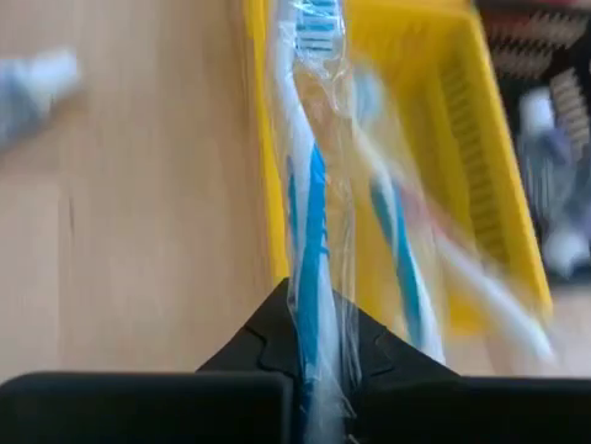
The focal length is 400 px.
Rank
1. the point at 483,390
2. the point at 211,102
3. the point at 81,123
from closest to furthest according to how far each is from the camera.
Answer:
the point at 483,390 < the point at 81,123 < the point at 211,102

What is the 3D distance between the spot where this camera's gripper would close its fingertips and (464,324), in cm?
7.7

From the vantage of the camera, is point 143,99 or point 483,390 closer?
point 483,390

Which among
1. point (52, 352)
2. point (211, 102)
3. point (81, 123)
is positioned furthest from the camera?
point (211, 102)

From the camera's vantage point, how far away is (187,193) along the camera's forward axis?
0.637 ft

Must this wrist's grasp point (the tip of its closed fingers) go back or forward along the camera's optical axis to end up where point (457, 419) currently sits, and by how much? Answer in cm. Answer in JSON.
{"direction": "back", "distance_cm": 7.2}

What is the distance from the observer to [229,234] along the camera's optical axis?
0.195 m

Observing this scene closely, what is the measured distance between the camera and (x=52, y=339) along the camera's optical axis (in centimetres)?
16.1

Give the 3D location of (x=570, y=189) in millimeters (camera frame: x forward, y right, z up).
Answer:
(227, 150, 18)

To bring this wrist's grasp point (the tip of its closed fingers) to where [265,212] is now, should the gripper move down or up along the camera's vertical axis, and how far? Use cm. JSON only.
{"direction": "up", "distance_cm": 2.4}

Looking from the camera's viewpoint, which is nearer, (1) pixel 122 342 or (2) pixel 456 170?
(1) pixel 122 342

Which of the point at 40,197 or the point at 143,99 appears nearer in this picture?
the point at 40,197

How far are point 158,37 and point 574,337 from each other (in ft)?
0.947

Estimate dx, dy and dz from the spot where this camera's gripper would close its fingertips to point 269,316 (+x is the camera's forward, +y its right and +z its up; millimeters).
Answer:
(-30, -9, 1)

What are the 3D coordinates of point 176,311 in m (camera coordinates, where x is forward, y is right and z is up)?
(0.178, -0.054, -0.041)

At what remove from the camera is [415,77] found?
22.7 cm

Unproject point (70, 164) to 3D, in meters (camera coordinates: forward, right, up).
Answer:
(0.181, -0.106, 0.027)

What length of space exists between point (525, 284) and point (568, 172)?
0.101 meters

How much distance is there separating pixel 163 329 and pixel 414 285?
0.109 meters

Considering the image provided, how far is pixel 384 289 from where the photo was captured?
16.0 cm

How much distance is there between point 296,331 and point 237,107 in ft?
0.543

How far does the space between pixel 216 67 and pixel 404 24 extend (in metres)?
0.099

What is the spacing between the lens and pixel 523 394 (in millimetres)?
36

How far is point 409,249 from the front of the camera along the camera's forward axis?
0.517 feet

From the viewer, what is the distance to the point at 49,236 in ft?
0.559

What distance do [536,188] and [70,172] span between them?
25.5 centimetres

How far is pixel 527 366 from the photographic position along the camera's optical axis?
0.731 feet
